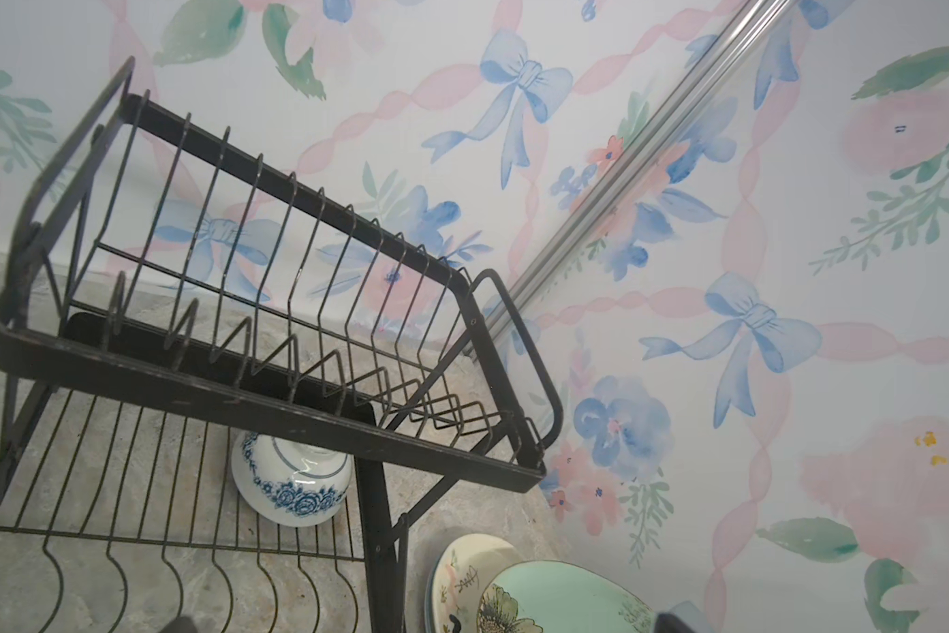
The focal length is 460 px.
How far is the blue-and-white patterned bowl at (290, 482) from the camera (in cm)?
39.8
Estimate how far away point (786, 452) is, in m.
0.546
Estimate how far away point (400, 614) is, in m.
0.365
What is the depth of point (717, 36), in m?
0.617
